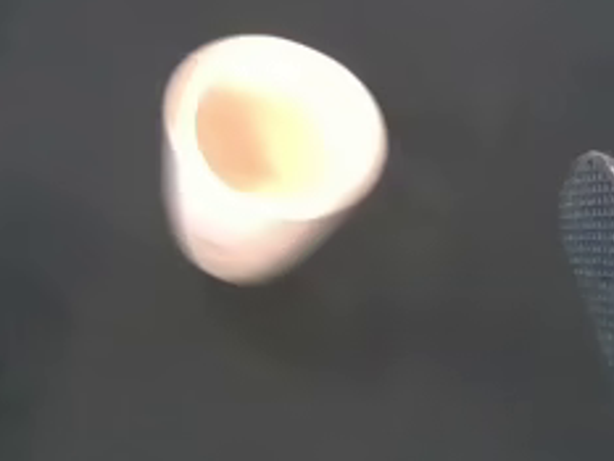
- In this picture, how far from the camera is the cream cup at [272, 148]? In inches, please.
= 15.2
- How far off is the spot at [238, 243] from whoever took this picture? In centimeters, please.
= 35.4
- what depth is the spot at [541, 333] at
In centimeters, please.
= 43.6
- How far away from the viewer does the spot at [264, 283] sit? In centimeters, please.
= 41.2
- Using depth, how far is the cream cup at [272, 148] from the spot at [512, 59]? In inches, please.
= 7.6
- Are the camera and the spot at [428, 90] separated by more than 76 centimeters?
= No
